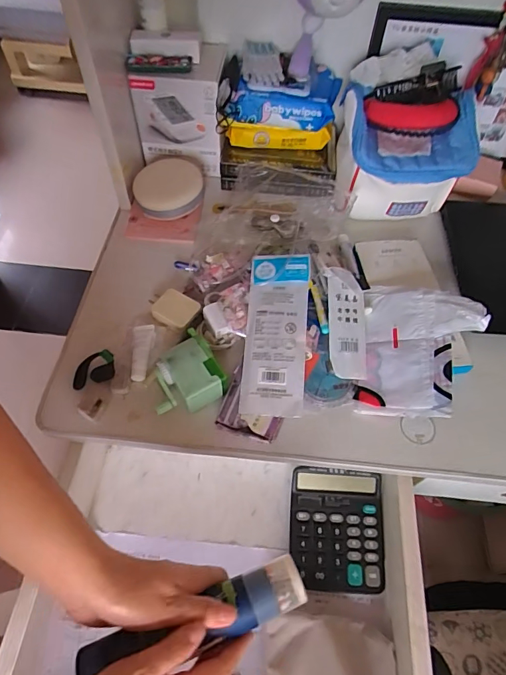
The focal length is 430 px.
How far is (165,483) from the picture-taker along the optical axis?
0.591 m

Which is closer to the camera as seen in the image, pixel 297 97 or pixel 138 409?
pixel 138 409

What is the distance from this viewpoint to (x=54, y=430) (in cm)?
48.4

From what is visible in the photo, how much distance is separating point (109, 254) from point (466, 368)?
51.3 centimetres

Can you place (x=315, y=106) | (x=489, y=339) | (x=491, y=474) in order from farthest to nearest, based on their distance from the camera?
(x=315, y=106) → (x=489, y=339) → (x=491, y=474)

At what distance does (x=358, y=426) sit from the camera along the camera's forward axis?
499 millimetres

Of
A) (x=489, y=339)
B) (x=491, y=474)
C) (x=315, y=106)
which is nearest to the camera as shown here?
(x=491, y=474)

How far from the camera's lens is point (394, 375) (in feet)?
1.674

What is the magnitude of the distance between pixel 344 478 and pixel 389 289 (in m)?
0.257

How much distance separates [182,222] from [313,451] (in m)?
0.401

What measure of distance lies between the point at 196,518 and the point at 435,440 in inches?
12.75

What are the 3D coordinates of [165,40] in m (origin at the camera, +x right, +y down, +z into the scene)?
(-0.122, -0.416, 0.595)

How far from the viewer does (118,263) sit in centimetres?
61.8

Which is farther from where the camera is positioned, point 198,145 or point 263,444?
point 198,145

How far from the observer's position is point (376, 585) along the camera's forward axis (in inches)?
20.26

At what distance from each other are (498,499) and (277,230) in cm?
49.0

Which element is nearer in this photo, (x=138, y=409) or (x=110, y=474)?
(x=138, y=409)

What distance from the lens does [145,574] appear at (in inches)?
12.89

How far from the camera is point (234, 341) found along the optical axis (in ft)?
1.753

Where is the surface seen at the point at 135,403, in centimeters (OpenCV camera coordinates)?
(-14.0, 7.9, 50.9)

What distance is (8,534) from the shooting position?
0.305 meters

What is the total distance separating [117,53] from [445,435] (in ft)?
2.235

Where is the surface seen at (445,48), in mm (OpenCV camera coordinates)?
(279, -419, 618)
